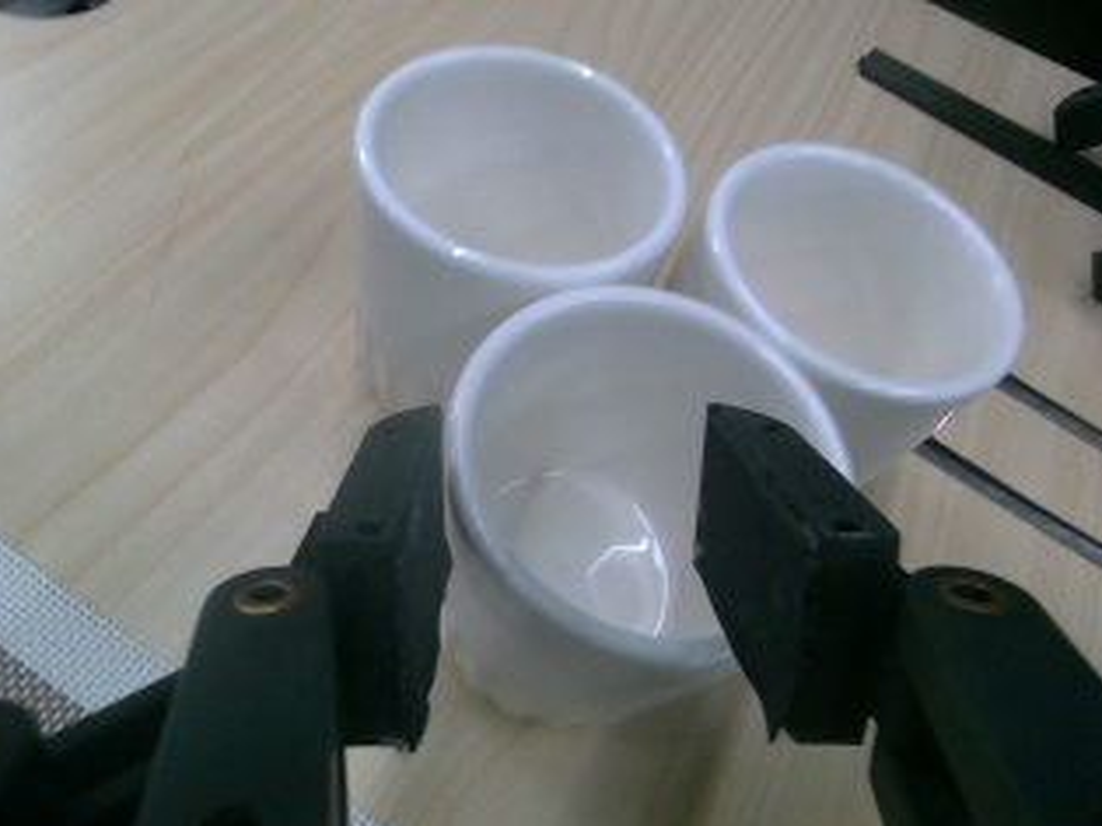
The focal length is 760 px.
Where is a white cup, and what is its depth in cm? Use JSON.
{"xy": [519, 159], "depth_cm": 16.9}
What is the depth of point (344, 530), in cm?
7.3
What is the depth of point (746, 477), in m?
0.08
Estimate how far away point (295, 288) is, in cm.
20.2
